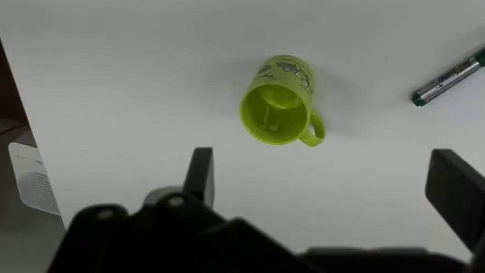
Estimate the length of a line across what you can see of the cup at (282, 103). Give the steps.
Real span ~ 11.9 cm
Edges: (282, 55), (282, 144)
Apparent span = 144 - 55 = 89 px
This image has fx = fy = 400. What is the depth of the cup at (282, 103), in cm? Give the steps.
Depth = focal length * real span / apparent span = 400 * 11.9 / 89 = 53.5 cm
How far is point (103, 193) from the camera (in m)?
0.771
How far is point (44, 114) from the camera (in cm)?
70.3
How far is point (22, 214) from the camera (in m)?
1.283
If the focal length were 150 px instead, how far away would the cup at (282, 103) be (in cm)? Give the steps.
Depth = focal length * real span / apparent span = 150 * 11.9 / 89 = 20.1 cm
